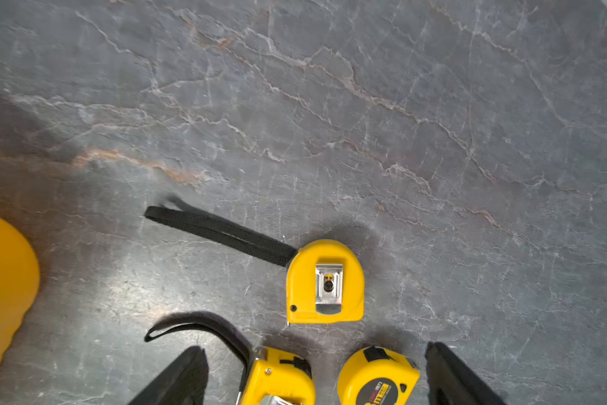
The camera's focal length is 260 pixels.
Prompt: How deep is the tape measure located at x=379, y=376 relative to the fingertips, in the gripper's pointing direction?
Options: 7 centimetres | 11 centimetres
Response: 7 centimetres

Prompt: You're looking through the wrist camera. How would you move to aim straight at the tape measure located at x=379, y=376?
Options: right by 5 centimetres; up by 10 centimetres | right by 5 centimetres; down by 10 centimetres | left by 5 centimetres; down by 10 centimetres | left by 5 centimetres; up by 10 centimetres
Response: right by 5 centimetres; down by 10 centimetres

